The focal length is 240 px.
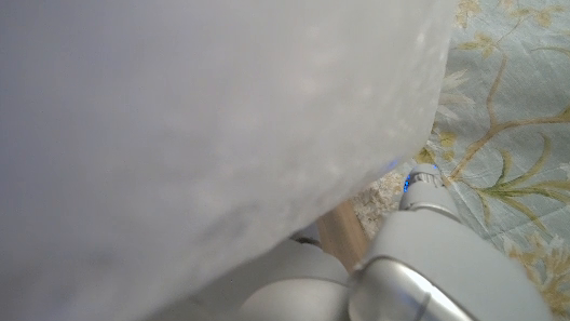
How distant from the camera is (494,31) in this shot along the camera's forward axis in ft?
1.334

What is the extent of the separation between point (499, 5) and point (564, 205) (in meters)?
0.318

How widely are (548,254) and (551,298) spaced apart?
2.03 inches

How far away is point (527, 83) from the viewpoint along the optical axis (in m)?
0.363

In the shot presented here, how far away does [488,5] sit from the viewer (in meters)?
0.428

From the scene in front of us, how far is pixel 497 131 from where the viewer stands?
377mm

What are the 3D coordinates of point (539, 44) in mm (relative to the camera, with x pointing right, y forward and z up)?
(386, 368, 161)

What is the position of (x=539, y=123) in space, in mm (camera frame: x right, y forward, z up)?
(374, 349, 49)

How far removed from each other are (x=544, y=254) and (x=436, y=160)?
18.0 cm

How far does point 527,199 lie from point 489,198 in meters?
0.042

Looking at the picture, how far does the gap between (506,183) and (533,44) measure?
0.200 metres

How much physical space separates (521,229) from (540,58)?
0.779 ft

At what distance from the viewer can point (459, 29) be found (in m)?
0.437

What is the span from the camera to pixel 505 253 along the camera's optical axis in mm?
329

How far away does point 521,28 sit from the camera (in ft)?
1.275

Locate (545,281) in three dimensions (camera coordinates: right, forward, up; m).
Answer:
(0.344, 0.300, -0.148)

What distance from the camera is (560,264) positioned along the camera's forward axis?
0.982 ft

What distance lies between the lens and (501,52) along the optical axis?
1.282 ft
